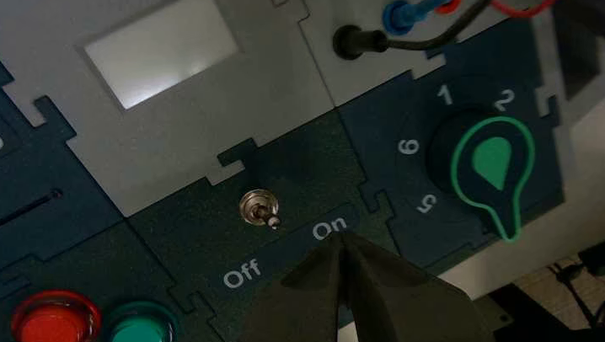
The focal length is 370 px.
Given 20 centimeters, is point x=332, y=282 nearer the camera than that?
yes

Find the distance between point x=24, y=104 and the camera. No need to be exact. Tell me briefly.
14 centimeters from the camera.

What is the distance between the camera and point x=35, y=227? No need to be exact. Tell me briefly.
Close to 15 centimeters.

